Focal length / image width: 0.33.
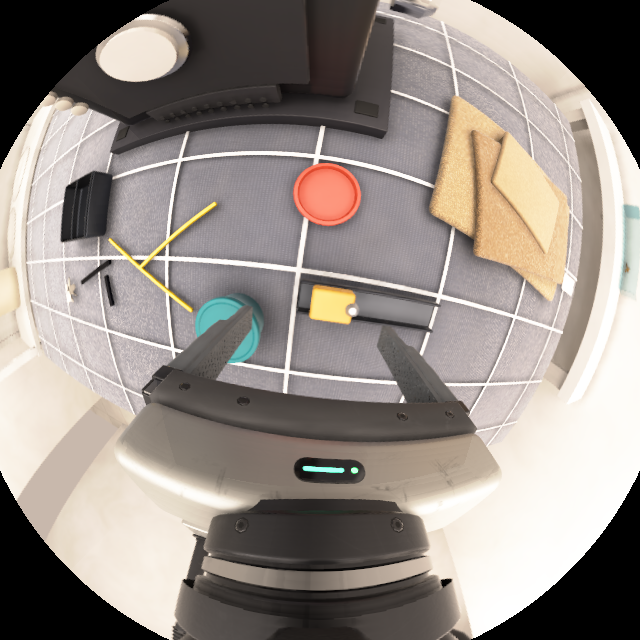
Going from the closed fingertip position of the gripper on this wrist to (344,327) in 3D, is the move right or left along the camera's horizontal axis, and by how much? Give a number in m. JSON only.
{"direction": "right", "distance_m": 0.037}

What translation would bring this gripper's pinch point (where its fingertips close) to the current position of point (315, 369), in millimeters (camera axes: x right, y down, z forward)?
(-4, 67, 106)

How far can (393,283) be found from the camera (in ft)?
0.891

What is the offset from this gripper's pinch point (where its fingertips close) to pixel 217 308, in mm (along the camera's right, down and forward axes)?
(-115, -20, 17)

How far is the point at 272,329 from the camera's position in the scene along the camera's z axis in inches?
11.49

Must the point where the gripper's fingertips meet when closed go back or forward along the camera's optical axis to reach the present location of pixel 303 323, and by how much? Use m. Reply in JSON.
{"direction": "forward", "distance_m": 0.081}

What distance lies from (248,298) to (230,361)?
0.084 metres

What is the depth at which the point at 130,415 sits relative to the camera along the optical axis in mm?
1375

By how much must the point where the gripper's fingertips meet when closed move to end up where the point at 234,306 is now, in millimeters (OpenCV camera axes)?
(-92, -22, 16)

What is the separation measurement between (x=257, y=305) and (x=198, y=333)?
0.085m

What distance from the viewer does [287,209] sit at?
0.238 meters

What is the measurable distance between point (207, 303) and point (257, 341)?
0.074m

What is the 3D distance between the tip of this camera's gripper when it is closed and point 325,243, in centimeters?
11.3

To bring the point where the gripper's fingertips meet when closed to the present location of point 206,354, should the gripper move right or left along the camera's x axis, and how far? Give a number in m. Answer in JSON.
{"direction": "left", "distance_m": 0.061}

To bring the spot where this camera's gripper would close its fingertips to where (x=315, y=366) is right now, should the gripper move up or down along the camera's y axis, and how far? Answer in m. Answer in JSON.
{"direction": "down", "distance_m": 0.062}

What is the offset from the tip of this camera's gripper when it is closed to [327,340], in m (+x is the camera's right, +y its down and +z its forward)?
(0.014, 0.022, 0.090)

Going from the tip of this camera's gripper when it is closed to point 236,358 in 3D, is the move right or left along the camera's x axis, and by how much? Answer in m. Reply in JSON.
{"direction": "left", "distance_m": 0.100}

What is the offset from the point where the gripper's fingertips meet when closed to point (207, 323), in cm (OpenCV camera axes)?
(-13.2, -0.3, 2.3)

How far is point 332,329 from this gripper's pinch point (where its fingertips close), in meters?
0.087

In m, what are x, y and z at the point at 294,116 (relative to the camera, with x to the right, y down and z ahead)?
(-0.031, -0.247, 0.174)
